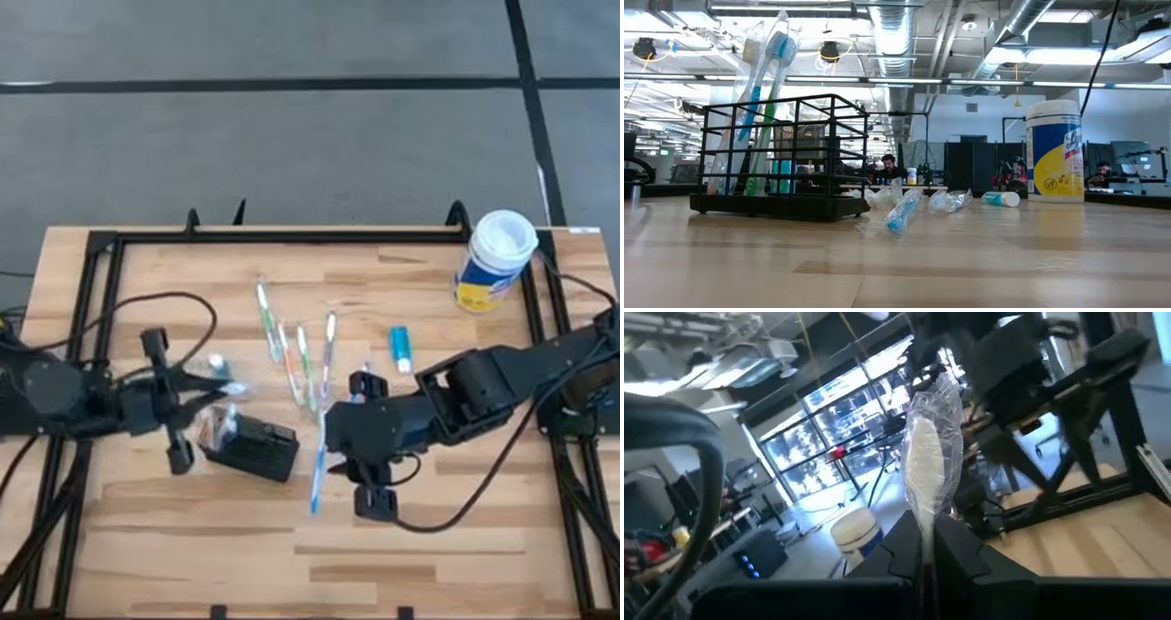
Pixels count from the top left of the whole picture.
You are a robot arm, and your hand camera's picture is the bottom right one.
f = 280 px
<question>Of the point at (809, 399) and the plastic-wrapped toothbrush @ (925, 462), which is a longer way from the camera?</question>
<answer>The point at (809, 399)</answer>
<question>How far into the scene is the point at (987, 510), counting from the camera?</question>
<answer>~70.7 cm</answer>
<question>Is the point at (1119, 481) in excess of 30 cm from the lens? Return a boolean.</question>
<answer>True</answer>
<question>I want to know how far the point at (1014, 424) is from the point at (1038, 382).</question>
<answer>~3.7 cm</answer>
